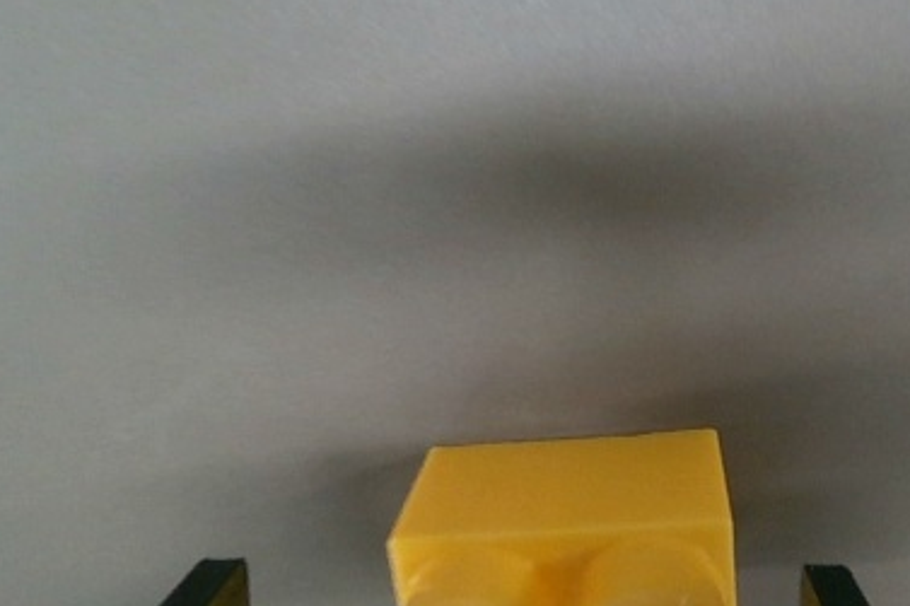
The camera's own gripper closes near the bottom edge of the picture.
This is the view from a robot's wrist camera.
Prompt: to point at the yellow block how must the gripper move in left right and up down
Response: right 4 millimeters; up 3 millimeters

Prompt: From this vantage point, how far off is the yellow block?
Response: ~168 millimeters

